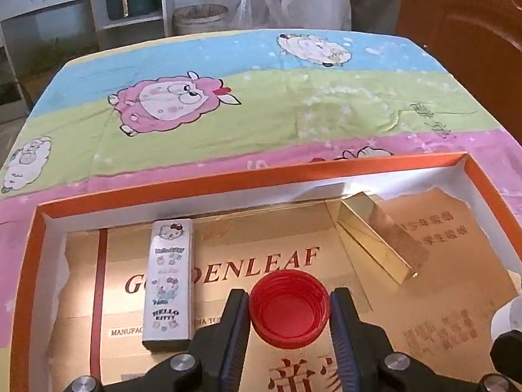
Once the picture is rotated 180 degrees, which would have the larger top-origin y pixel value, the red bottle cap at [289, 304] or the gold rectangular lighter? The gold rectangular lighter
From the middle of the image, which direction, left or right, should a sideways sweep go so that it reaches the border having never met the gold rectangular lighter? Left
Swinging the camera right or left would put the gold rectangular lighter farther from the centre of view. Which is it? Left
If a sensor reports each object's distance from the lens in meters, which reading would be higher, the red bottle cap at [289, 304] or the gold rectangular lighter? The gold rectangular lighter
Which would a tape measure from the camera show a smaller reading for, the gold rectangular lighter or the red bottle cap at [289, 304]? The red bottle cap
